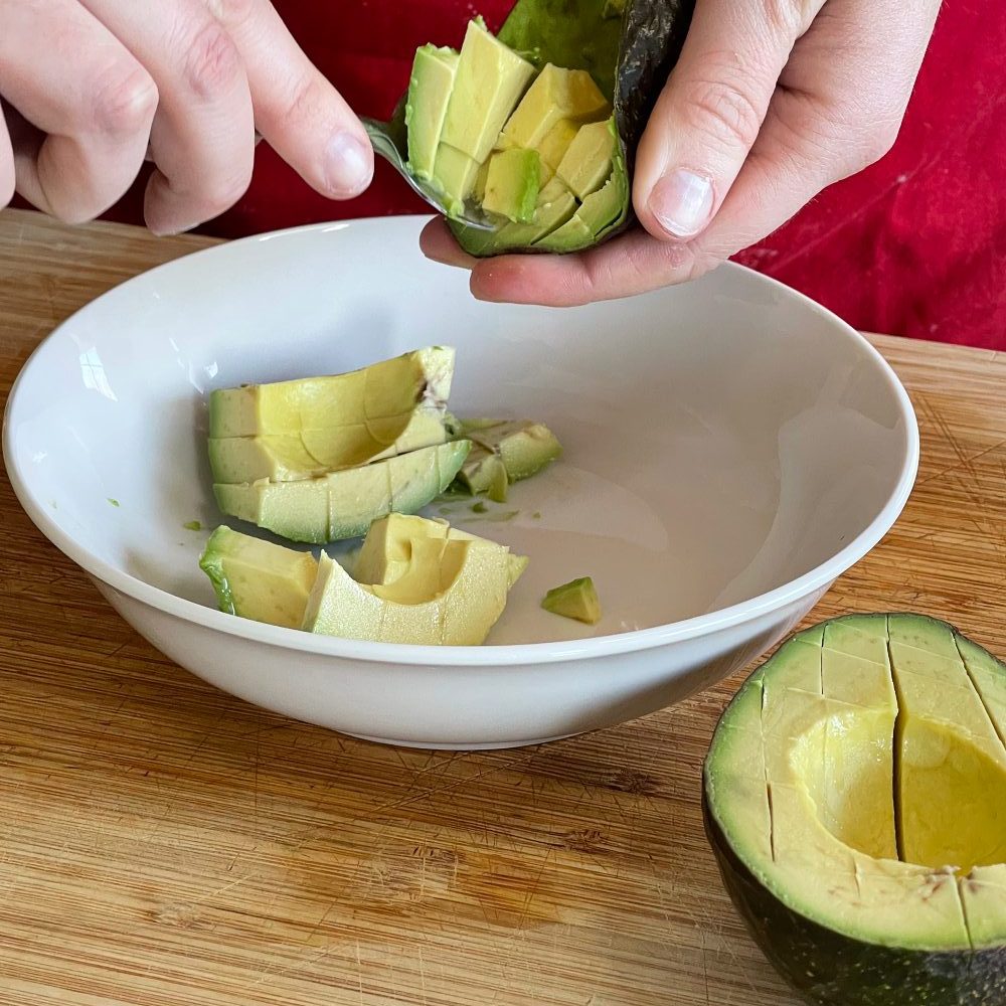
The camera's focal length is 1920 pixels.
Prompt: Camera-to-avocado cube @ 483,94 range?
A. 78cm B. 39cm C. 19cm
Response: B

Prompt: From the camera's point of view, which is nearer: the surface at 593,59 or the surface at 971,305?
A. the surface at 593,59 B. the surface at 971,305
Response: A

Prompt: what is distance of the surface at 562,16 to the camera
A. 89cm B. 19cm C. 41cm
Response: C

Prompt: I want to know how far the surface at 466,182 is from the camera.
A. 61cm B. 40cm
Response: B

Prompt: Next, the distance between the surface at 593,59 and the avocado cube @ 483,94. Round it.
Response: 3cm

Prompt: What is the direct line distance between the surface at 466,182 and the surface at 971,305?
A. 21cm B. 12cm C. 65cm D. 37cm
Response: A

